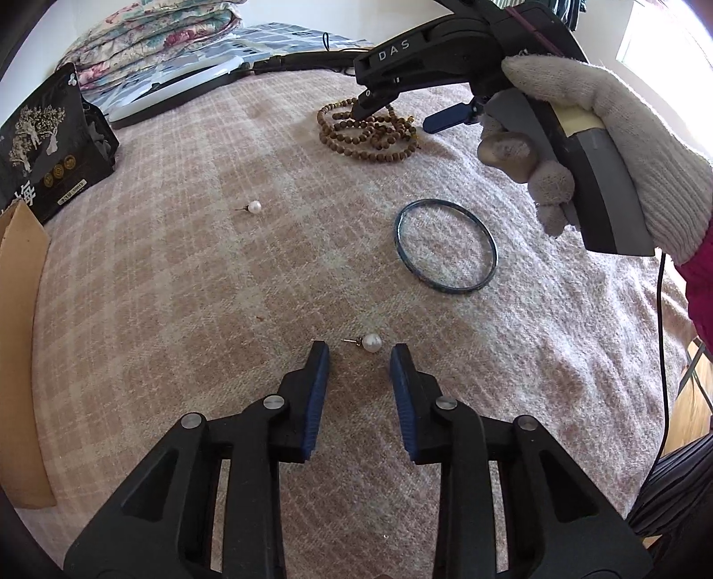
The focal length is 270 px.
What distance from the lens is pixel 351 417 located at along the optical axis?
111 millimetres

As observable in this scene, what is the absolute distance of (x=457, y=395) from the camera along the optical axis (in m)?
0.119

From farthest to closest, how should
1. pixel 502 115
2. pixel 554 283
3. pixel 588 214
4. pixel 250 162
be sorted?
1. pixel 250 162
2. pixel 554 283
3. pixel 502 115
4. pixel 588 214

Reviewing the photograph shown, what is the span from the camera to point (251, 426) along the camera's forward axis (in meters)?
0.063

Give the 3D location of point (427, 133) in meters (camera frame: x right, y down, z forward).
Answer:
(0.067, -0.143, 0.232)

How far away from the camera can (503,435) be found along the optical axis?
6.2cm

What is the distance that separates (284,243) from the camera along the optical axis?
0.153 meters

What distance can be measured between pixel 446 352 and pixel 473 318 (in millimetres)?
26

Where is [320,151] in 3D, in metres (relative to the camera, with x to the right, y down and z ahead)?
(-0.030, -0.104, 0.202)

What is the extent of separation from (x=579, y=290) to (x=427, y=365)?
0.142 metres

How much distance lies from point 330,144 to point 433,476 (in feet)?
0.757

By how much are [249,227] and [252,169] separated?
6.1cm

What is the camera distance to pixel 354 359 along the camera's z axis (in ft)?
0.408

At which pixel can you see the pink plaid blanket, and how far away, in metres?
(223,276), 0.139 metres

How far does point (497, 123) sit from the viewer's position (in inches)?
4.87

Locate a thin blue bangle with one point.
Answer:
(446, 246)

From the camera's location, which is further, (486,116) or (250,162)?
(250,162)

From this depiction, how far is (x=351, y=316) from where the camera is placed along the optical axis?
0.135m

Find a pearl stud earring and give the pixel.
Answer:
(370, 342)

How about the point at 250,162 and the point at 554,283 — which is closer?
the point at 554,283
